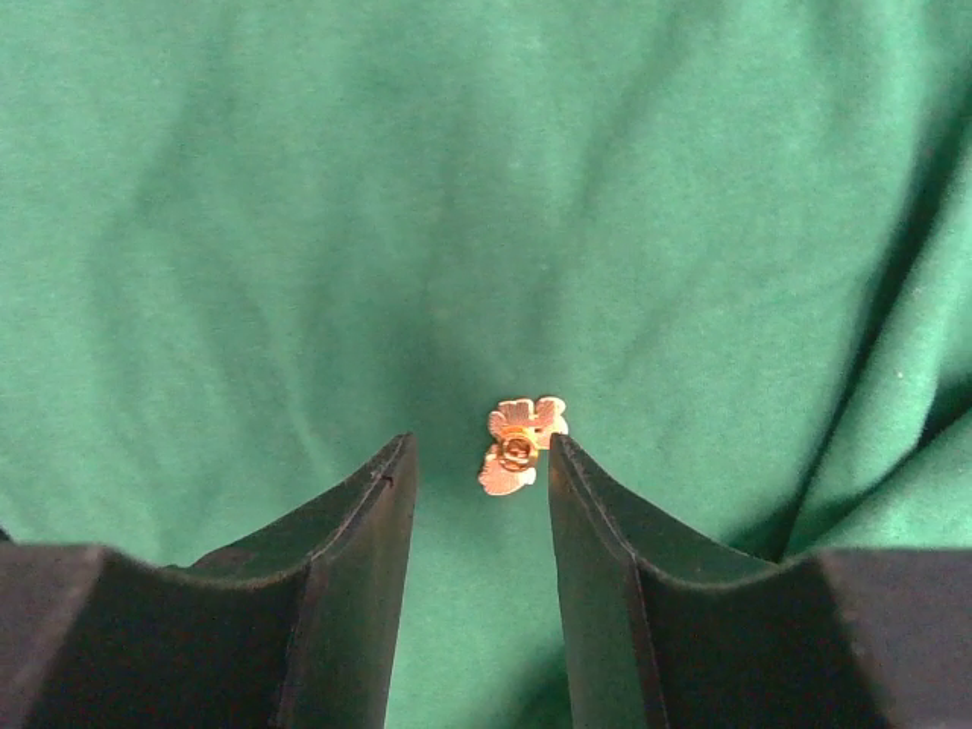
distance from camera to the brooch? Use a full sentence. By my estimate, the brooch is 16.2 centimeters from the camera.
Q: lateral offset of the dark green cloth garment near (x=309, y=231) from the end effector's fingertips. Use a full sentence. Centering the tool tip on the dark green cloth garment calls for a sideways translation of 4.2 centimeters to the left.
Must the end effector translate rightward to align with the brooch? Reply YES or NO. YES
